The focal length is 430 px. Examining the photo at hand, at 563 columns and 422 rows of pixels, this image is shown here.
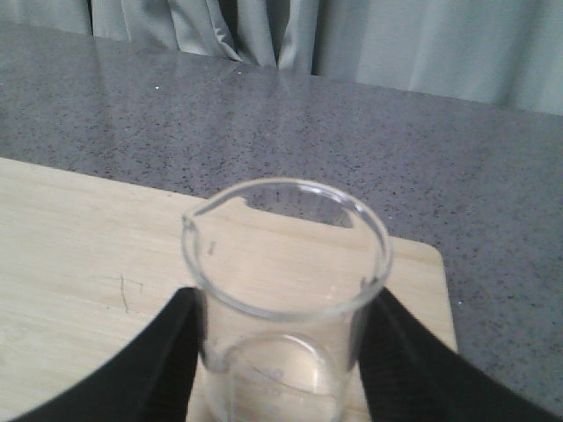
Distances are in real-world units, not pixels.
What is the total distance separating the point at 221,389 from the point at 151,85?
0.35 metres

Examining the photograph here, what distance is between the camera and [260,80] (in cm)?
46.1

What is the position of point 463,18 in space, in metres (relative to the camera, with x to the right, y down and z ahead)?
(0.178, -0.183, 0.434)

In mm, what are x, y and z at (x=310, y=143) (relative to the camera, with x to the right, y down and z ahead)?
(20, -45, 335)

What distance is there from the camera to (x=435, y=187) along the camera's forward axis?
29.2 cm

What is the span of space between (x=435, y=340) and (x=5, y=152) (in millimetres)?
288

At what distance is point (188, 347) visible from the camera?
10.0cm

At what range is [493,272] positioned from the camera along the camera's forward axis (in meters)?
0.22

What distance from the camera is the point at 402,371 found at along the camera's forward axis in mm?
86

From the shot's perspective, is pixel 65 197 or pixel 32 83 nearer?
pixel 65 197

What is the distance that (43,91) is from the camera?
37.2 centimetres

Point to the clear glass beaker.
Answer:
(281, 352)

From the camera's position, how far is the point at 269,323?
99 mm

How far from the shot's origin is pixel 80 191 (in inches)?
8.45

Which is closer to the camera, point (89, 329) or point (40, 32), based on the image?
point (89, 329)

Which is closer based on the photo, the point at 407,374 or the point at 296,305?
the point at 407,374

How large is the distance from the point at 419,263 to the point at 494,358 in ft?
0.15

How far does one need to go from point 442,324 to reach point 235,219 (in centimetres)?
9.1
